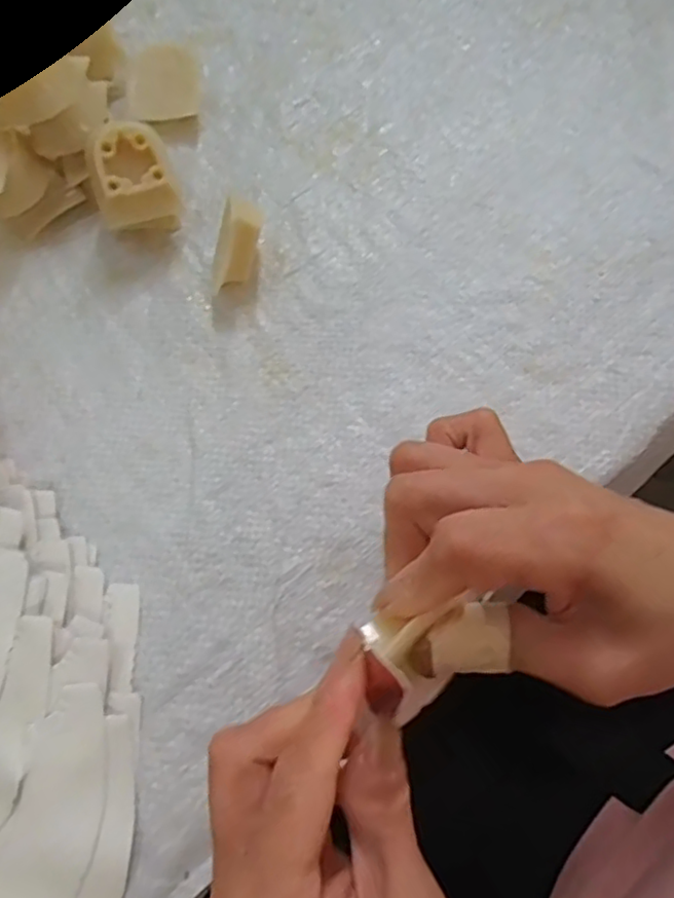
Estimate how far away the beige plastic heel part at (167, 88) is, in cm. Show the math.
Edge pixels: (161, 44), (161, 122)
Physical size ≈ 4.2 cm
Apparent size = 122 - 44 = 78 px
Focal length ≈ 640 px
Depth = focal length × physical size / apparent size = 640 × 4.2 / 78 = 34.5 cm
